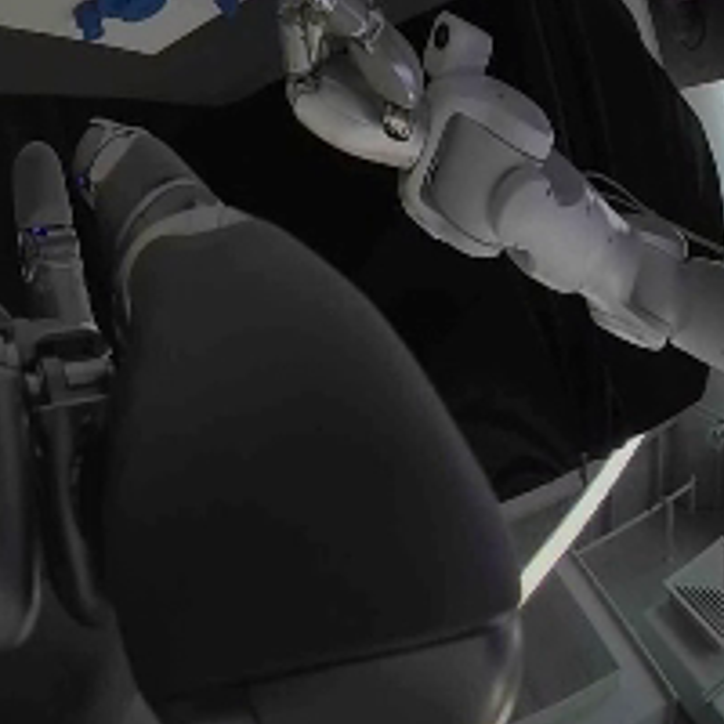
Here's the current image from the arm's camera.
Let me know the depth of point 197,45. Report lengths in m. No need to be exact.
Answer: 0.47 m
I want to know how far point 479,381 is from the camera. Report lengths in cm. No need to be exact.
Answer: 129 cm
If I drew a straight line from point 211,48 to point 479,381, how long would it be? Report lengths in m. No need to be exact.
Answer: 0.97 m
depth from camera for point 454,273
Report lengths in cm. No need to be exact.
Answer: 122 cm
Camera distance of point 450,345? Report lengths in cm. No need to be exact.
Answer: 124 cm
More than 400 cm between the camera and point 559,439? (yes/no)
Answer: No
